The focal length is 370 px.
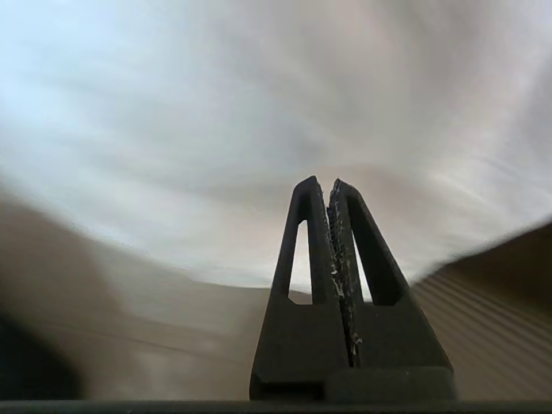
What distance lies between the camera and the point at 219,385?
677mm

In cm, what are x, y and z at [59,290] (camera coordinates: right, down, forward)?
(-34.3, 13.2, 61.4)

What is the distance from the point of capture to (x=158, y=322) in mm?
647

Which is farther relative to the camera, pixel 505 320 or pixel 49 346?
pixel 49 346

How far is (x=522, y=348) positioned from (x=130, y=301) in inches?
22.23

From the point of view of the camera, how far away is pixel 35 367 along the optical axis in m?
0.528

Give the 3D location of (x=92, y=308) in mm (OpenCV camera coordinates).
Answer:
(-298, 166, 628)

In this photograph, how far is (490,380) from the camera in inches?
14.68

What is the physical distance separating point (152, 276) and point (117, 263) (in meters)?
0.058

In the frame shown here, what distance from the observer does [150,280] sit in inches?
25.03

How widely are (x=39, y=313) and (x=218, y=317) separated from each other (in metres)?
0.281

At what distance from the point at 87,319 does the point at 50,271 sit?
9.8cm

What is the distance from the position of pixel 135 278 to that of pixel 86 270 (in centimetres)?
7.5

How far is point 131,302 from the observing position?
636 mm

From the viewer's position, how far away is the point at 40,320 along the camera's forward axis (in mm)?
617

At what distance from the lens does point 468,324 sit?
0.433 m

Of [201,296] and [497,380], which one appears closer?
[497,380]

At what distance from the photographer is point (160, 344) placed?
0.652m

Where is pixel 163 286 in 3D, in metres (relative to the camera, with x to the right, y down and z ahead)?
(-0.188, 0.133, 0.641)

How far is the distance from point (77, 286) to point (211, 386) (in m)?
0.286
